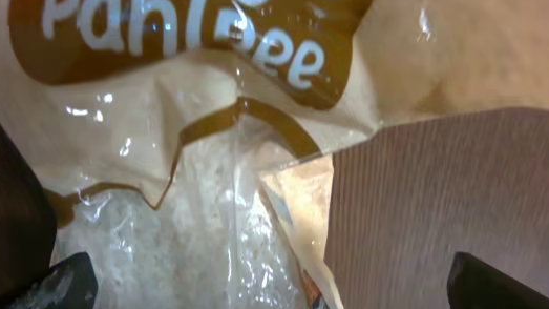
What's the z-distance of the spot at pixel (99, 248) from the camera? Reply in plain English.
Relative to the camera, the spot at pixel (99, 248) sits at a depth of 112 millimetres.

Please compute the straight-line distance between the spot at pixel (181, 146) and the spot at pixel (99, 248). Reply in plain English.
The spot at pixel (99, 248) lies at a distance from the spot at pixel (181, 146) of about 56 millimetres.

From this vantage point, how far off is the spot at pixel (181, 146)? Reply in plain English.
The distance from the camera to the spot at pixel (181, 146) is 83 millimetres.

